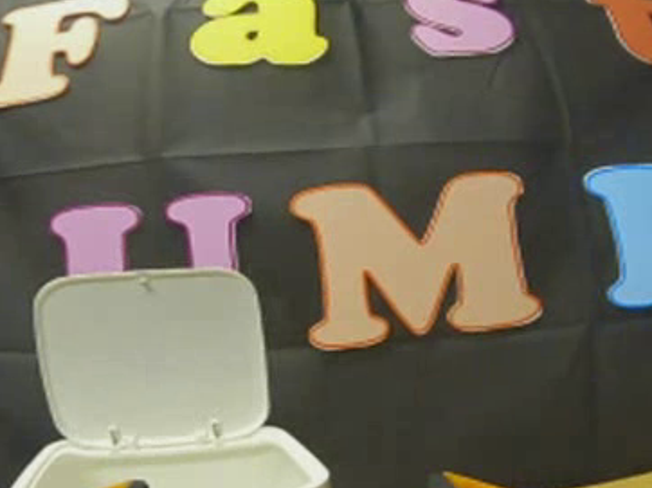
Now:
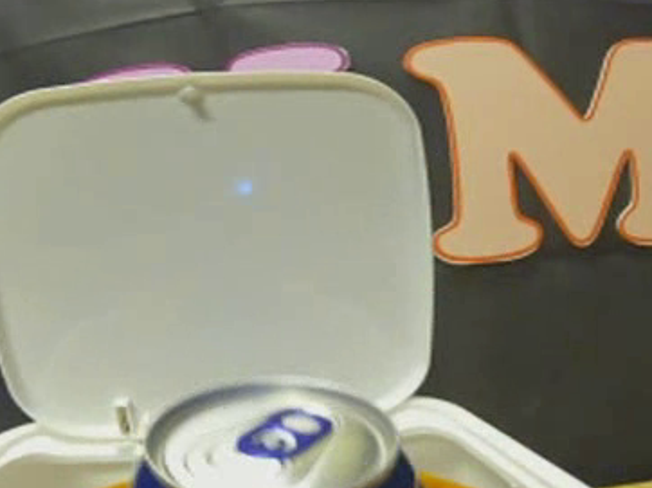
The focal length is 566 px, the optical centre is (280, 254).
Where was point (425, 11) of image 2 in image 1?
[309, 161]
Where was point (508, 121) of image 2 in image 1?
[363, 248]
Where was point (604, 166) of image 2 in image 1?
[436, 276]
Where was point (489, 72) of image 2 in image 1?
[350, 212]
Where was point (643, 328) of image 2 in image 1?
[475, 390]
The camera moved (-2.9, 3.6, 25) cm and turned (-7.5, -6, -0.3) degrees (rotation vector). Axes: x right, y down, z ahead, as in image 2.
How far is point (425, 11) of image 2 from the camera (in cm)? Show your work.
Same point in image 1: (309, 161)
Lens distortion: too large to triangulate
Estimated depth ~ 55.3 cm
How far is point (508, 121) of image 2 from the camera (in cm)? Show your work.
Same point in image 1: (363, 248)
Lens distortion: too large to triangulate
Estimated depth ~ 53.8 cm
